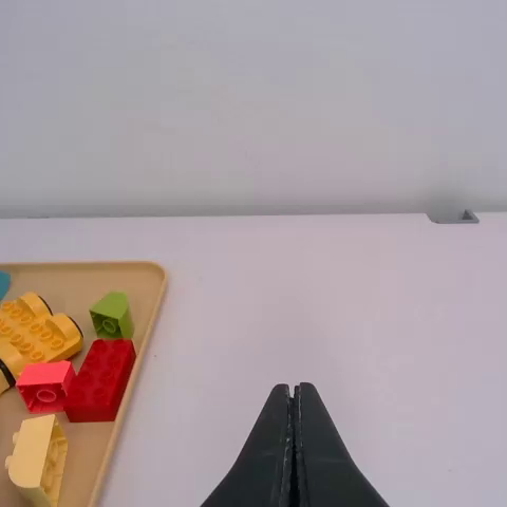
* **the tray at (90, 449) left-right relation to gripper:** Left
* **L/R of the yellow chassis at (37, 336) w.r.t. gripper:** Left
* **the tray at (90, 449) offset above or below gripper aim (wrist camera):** Down 6.5 inches
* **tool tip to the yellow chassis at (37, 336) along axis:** 8.1 inches
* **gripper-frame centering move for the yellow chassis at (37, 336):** Left 8.2 inches / down 5.3 inches
